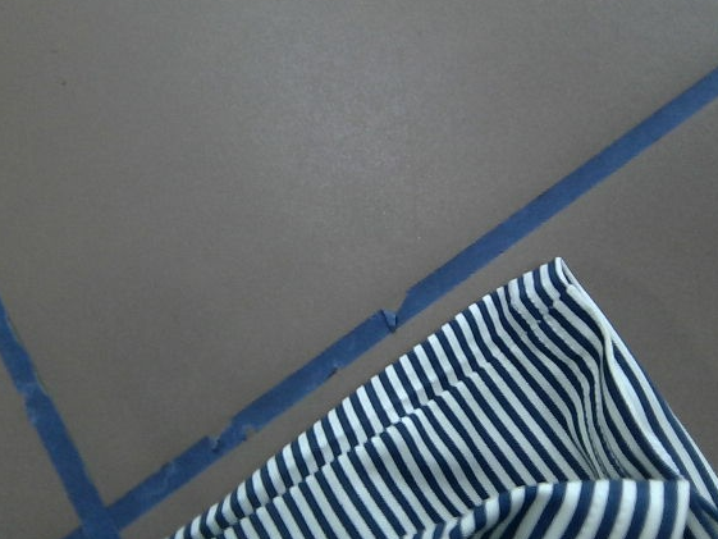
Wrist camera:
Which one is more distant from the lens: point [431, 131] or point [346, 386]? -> point [431, 131]
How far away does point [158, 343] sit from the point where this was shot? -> 229 mm
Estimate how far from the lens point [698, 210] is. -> 222 mm
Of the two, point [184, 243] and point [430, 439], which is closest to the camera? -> point [430, 439]
